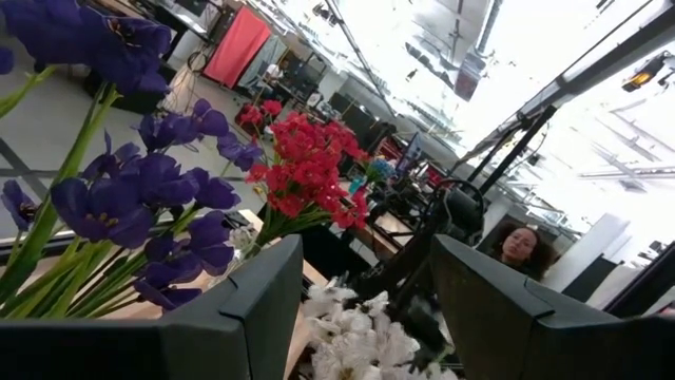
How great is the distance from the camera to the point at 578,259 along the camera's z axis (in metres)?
3.689

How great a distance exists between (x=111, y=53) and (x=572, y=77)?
2.560 m

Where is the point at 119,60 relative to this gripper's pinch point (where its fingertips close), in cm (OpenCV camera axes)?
(-9.2, -6.8, 1.6)

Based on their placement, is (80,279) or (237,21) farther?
(237,21)

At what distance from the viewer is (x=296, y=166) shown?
0.470m

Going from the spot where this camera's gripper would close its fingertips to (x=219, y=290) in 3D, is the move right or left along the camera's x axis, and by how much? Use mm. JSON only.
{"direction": "left", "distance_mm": 34}

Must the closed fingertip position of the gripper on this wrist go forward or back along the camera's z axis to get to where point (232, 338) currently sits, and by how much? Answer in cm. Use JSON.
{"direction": "back", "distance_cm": 5.9}

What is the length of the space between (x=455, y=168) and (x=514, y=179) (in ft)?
2.659

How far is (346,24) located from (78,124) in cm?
366.3

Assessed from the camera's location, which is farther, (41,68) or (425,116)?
(425,116)

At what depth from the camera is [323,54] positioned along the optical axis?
16.551ft

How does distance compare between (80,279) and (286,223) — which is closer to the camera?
(80,279)

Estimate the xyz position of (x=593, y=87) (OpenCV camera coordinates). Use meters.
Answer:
(1.531, -0.638, 2.039)

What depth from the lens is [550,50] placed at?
2.970 metres

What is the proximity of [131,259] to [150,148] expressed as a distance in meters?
0.064

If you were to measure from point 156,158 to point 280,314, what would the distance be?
0.090 meters

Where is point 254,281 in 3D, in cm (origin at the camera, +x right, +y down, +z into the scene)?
(-1.8, 1.9, 7.2)

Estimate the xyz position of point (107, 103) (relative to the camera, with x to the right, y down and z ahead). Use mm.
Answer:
(-98, -37, 142)

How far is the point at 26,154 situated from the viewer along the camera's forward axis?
193.2 cm

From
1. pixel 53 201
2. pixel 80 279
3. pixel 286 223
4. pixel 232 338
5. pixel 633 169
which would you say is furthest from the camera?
pixel 633 169

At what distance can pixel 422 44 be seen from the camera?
462.8 centimetres

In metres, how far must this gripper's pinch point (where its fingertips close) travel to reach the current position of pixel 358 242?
1.639

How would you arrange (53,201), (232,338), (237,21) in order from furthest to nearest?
(237,21) → (53,201) → (232,338)

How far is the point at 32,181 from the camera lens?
1793mm

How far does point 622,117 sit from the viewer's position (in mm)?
3195

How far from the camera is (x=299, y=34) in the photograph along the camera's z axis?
5032 mm

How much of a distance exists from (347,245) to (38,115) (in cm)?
232.9
